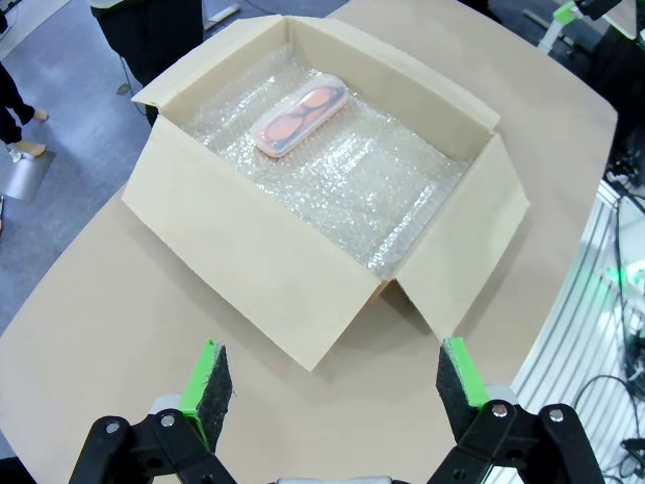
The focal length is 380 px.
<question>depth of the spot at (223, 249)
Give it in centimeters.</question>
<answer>In this image, the depth of the spot at (223, 249) is roughly 41.6 centimeters.</answer>
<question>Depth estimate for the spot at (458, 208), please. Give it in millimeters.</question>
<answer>Seen from the camera, the spot at (458, 208) lies at a depth of 395 millimeters.</answer>
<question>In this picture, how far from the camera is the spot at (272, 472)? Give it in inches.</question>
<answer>The spot at (272, 472) has a depth from the camera of 15.0 inches.</answer>
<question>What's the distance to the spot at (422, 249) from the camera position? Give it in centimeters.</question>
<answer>In camera coordinates, the spot at (422, 249) has a depth of 37.0 centimeters.</answer>
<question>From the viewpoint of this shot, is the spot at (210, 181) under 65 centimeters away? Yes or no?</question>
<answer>yes</answer>
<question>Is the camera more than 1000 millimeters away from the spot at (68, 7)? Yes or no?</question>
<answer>yes</answer>
